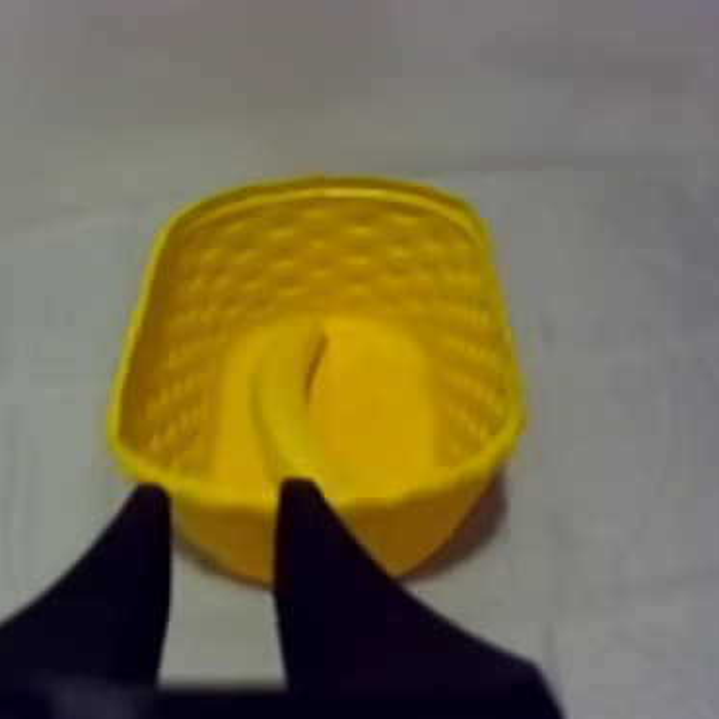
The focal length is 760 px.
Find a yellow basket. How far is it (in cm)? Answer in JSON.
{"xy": [342, 251], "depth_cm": 45.9}
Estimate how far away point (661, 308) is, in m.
0.47
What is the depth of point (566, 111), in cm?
57.0
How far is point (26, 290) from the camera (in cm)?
56.4
